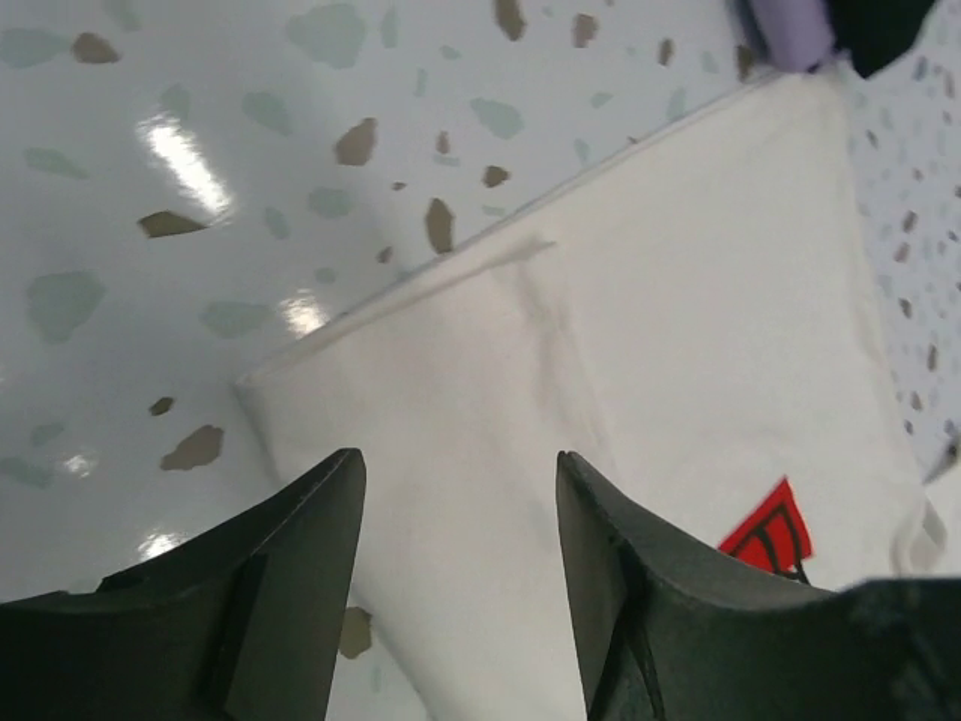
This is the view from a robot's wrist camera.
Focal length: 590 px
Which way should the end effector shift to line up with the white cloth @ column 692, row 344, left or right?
right
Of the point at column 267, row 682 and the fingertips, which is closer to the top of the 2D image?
the fingertips
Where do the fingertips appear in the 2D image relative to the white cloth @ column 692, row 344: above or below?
below
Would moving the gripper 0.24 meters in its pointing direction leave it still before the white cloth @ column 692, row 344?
no
